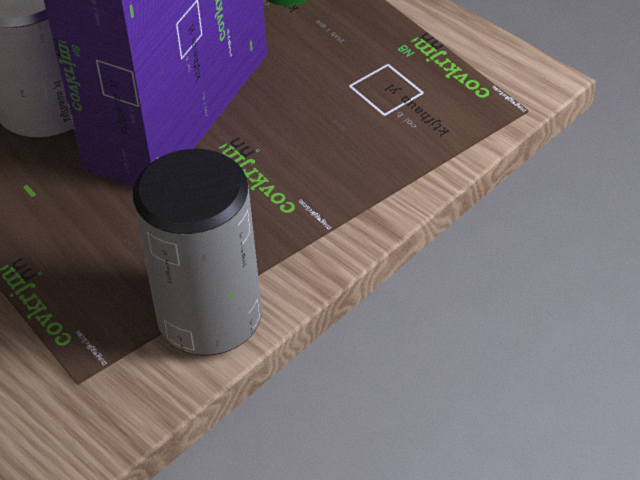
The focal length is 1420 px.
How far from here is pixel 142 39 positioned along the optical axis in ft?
2.878

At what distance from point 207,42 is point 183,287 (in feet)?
0.697

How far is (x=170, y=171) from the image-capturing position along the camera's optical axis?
812 mm

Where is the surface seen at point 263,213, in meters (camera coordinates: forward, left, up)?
(0.953, 0.038, 0.018)

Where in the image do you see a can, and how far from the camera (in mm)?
[199,250], 798 mm

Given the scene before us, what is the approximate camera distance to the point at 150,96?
0.911 m

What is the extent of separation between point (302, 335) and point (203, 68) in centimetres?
20.3

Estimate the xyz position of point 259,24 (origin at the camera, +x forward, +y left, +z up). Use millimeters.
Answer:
(1028, 44, 156)

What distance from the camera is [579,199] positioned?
184.6cm

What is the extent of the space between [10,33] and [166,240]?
22.6 centimetres

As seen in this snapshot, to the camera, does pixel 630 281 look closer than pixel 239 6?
No

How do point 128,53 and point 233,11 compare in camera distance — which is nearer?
point 128,53

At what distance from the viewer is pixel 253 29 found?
40.21 inches

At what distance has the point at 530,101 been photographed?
101.9 centimetres

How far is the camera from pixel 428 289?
1756 mm

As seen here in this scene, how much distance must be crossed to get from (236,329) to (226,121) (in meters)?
0.206

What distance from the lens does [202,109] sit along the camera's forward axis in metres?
0.988

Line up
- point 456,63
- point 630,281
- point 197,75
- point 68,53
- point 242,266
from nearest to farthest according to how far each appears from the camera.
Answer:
point 242,266
point 68,53
point 197,75
point 456,63
point 630,281
